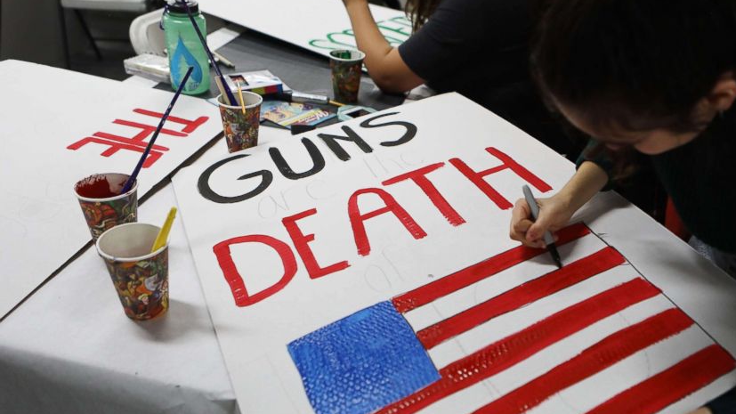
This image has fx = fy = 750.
Question: Need the farther of the black marker located at (547,232) and the teal water bottle from the camera. Reply in plain English.
Answer: Probably the teal water bottle.

Question: How long is the patterned paper cup located at (136,269) from one end to the other? Round it. Reply in plain English.
Answer: Best guess, 4 in.

Question: The teal water bottle, length end to end? Round it. Reply in plain English.
Answer: I'd guess 6 in.

Question: Range to the patterned paper cup located at (136,269)? Round it. Reply in plain English.
Answer: Looks like 30 in.

